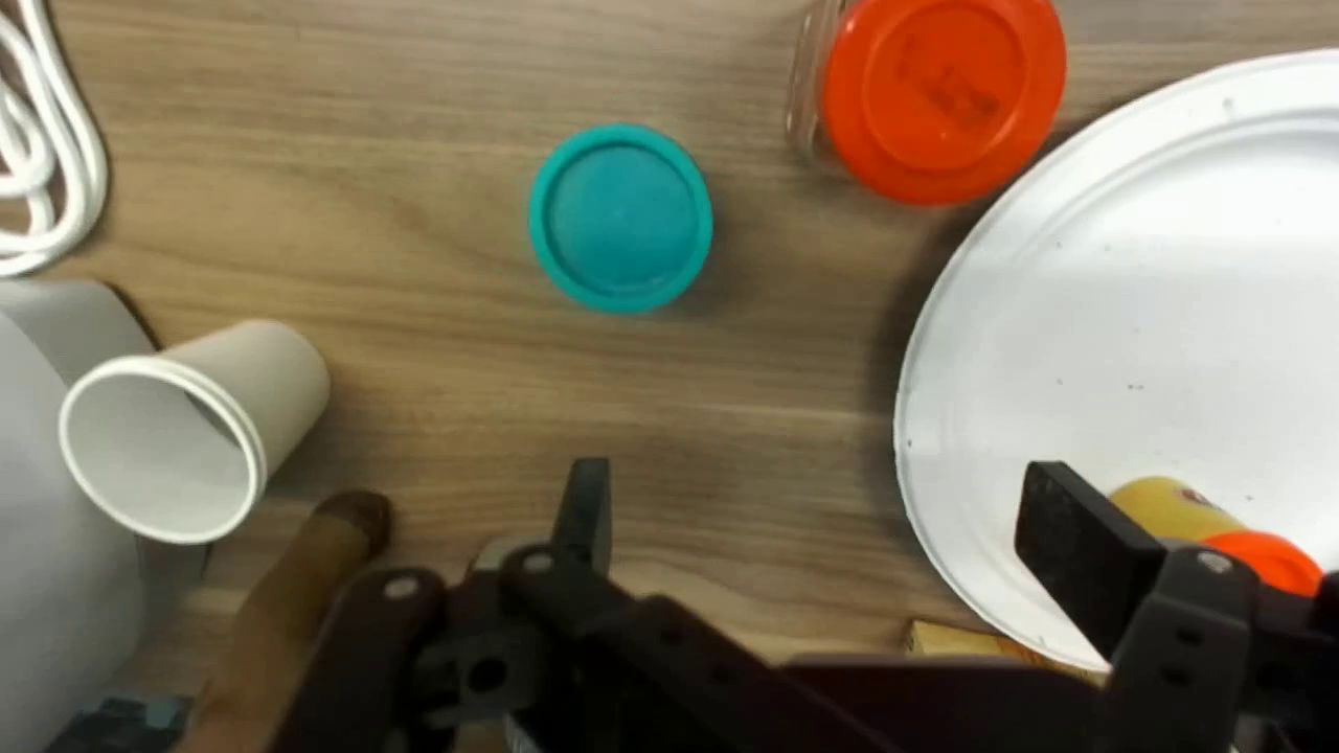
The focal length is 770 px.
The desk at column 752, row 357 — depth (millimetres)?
Roughly 277 mm from the viewpoint.
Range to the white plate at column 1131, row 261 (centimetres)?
Roughly 25.3 cm.
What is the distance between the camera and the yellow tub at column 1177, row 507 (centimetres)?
About 25.9 cm.
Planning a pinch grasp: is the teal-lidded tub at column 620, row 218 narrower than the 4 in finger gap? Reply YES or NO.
YES
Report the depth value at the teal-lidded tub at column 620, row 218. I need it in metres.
The depth is 0.211 m.
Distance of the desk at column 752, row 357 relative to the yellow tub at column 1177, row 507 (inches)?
Straight line: 6.0 in.
